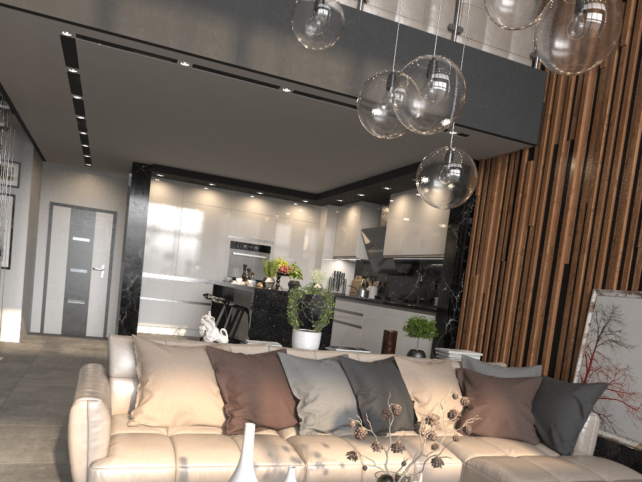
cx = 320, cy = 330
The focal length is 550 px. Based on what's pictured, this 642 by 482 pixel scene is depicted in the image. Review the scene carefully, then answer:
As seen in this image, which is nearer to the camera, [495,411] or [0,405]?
[495,411]

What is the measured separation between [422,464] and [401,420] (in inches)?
18.6

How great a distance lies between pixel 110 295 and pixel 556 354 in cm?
711

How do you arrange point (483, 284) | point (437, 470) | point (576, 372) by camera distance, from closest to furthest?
point (437, 470), point (576, 372), point (483, 284)

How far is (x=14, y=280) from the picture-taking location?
7.41 meters

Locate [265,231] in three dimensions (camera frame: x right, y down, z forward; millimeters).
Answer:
(-882, -1565, 8723)

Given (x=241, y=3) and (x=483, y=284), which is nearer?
(x=241, y=3)

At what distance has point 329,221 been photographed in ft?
28.8

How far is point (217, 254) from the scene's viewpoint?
27.8 ft

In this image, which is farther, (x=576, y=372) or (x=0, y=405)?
(x=0, y=405)

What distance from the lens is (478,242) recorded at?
5.31 metres

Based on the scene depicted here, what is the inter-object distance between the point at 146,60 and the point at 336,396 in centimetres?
266

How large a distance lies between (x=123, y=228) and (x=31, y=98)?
3.93m

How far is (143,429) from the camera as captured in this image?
114 inches

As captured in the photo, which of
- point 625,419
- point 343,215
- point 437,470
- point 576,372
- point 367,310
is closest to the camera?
point 437,470

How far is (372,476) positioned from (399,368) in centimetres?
95

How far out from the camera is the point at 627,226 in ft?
12.5

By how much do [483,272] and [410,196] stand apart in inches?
76.8

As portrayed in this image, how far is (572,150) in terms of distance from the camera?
4325 mm

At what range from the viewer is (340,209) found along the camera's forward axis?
875 centimetres

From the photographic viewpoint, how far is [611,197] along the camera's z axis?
3926mm

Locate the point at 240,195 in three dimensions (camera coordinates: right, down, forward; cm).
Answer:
(-125, -209, 851)

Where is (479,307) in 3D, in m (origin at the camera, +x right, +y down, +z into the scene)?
(1.50, -0.21, 5.20)
